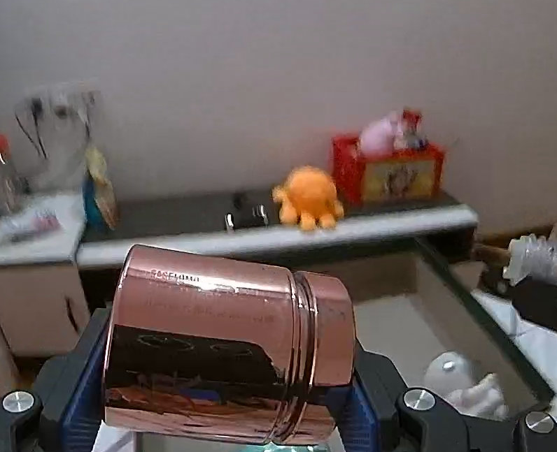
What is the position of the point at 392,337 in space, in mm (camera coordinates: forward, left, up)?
(380, -107, -102)

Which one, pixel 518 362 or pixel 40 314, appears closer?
pixel 518 362

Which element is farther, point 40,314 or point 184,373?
point 40,314

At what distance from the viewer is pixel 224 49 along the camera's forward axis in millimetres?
1220

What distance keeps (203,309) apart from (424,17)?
1522mm

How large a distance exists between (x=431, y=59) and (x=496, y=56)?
325 mm

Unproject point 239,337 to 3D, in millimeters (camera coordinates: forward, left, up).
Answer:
(85, 7, -23)

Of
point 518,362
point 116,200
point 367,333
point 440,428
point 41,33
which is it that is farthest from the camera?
point 116,200

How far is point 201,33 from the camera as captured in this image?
3.869ft

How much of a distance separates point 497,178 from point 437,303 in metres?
1.552

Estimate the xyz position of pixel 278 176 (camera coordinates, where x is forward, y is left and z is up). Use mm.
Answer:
(1451, 0, 167)

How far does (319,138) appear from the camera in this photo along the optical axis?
1425mm

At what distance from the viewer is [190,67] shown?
47.98 inches

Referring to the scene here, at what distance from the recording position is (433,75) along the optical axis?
141.6 centimetres

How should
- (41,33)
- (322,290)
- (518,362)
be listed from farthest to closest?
(41,33) → (518,362) → (322,290)

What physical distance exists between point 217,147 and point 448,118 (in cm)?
87.4

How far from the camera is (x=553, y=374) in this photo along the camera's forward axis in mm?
320

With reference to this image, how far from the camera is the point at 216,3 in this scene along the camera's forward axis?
1.147 metres

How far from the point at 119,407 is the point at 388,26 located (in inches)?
57.53

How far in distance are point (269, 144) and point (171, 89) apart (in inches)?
14.41

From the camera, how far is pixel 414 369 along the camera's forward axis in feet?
1.129

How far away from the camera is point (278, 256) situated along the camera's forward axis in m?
0.405

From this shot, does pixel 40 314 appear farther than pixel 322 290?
Yes
